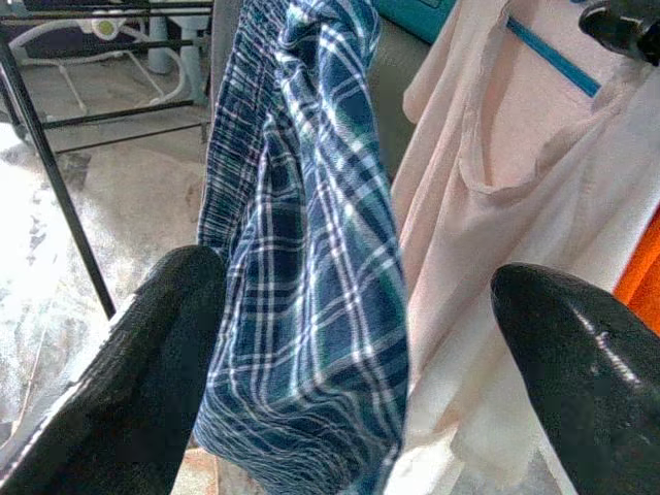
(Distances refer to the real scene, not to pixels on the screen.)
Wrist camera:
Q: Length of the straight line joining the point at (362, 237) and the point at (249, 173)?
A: 13.7 centimeters
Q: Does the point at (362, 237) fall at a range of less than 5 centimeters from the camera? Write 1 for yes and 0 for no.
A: 0
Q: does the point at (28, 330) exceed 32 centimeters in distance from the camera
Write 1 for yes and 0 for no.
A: 1
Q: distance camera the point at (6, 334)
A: 77.3 centimeters
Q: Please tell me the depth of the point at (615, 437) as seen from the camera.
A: 6.3 centimeters
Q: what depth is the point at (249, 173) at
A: 21.5 centimeters
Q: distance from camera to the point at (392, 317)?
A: 8.4 centimeters
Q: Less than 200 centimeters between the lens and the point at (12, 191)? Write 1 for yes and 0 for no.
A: 1
